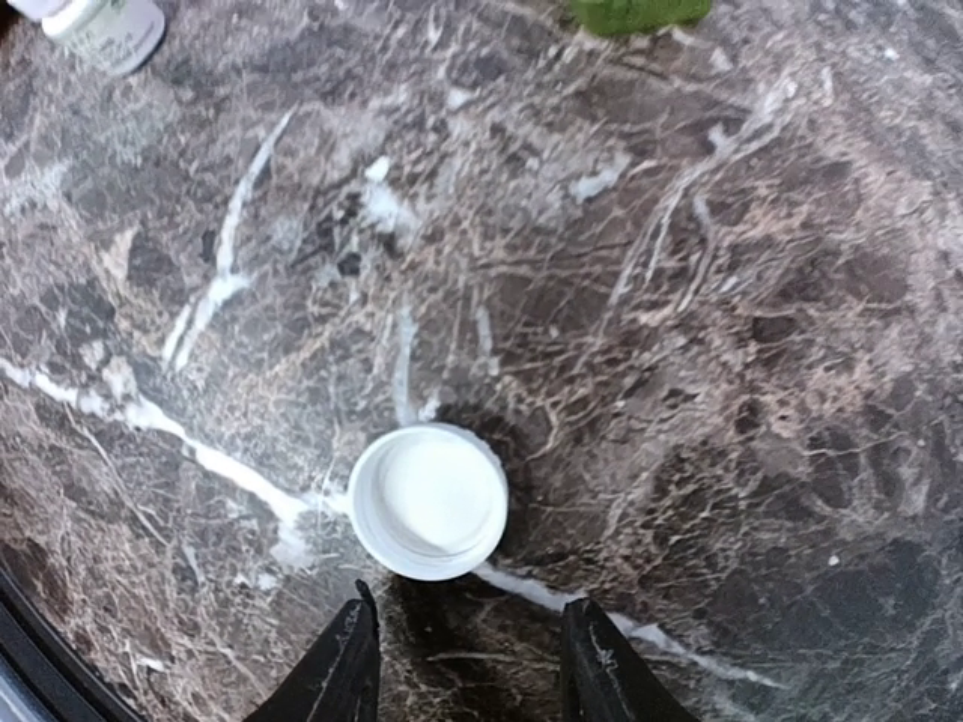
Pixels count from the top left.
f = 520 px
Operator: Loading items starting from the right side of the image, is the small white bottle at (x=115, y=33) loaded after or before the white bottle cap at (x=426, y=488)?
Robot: after
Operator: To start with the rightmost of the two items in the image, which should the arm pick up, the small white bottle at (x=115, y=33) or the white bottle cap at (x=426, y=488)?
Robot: the white bottle cap
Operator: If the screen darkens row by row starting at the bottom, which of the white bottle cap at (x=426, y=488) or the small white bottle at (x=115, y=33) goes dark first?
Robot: the white bottle cap
